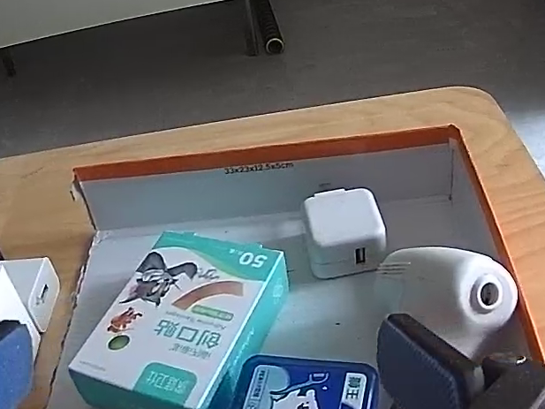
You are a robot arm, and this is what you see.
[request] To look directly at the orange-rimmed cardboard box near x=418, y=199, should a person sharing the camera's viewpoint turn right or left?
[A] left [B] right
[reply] [B] right
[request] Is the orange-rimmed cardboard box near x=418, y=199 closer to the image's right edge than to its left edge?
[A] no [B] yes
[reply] [B] yes
